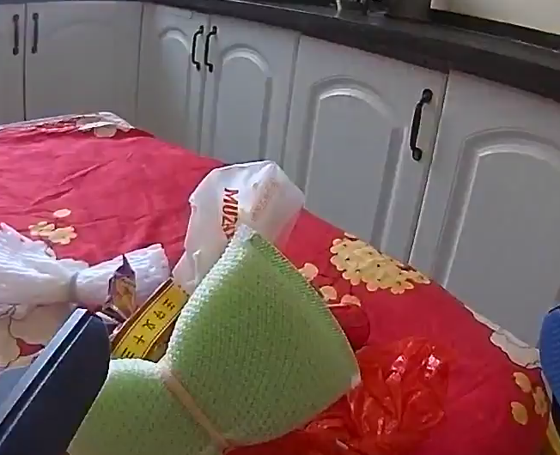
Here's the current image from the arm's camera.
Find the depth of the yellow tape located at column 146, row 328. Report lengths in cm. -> Around 28.7 cm
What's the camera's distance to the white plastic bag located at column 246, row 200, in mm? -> Around 310 mm
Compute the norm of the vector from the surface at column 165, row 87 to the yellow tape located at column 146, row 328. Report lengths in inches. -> Around 57.1 in
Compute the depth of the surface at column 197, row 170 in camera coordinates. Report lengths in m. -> Around 0.595 m
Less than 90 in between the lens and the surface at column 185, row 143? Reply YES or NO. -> YES
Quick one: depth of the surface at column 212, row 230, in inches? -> Around 12.1 in
